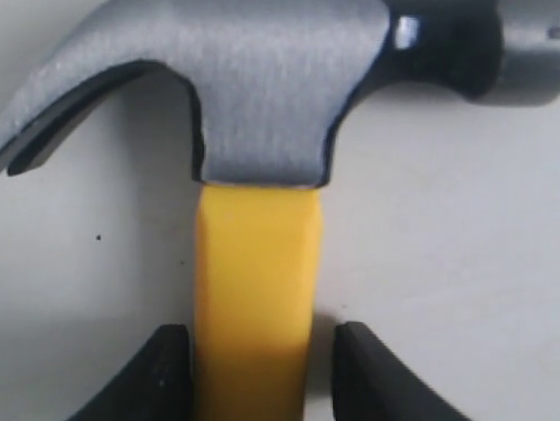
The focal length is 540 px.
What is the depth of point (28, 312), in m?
0.133
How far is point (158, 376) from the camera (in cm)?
9.3
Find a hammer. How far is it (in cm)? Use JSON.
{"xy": [276, 49], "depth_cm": 8.8}
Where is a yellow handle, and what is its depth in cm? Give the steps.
Position in the image: (256, 233)
Edge pixels: (195, 342), (308, 346)
Size in the image = √((308 - 195)² + (346 - 342)²) = 113 px
True size ≈ 2.1 cm
Depth = focal length · true size / size in the image = 540 · 2.1 / 113 = 10.0 cm
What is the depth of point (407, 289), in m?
0.122
